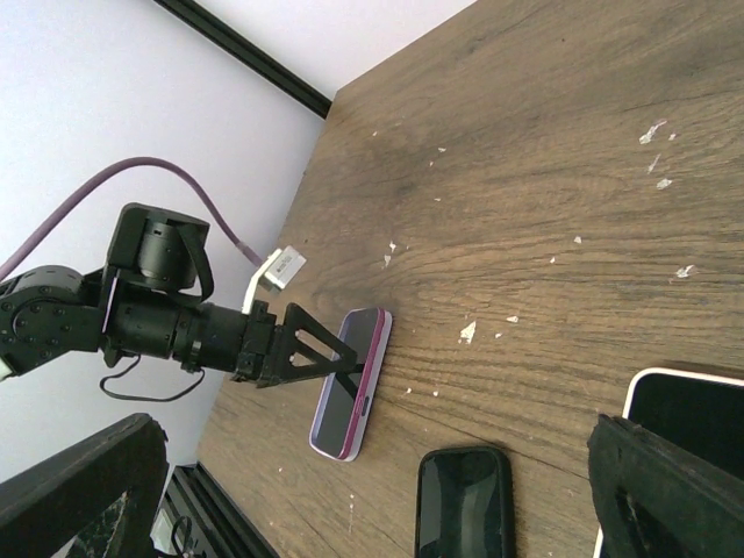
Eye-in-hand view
Would the phone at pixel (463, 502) survive a crop that discards everything to the left of the gripper?
=> Yes
Would a small move of the gripper to the camera's right take it farther from the phone?
=> No
